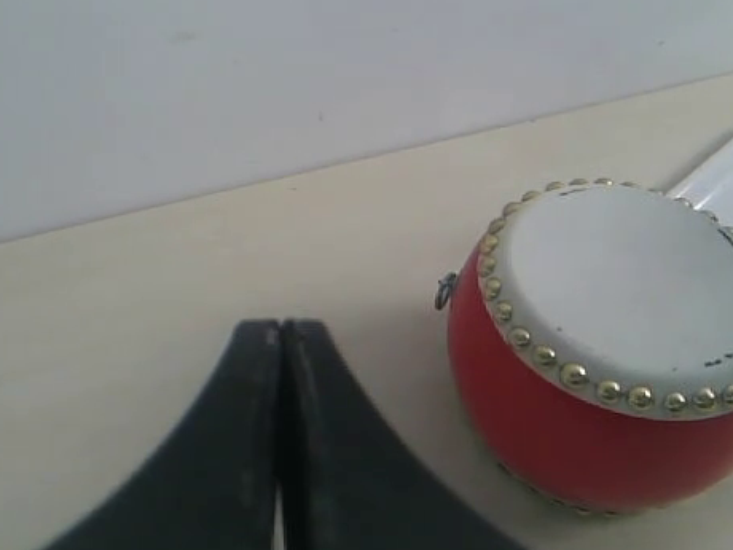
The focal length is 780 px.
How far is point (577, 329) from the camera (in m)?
0.318
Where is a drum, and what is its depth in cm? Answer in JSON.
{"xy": [619, 324], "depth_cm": 31.8}
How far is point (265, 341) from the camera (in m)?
0.106
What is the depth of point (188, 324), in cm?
45.6
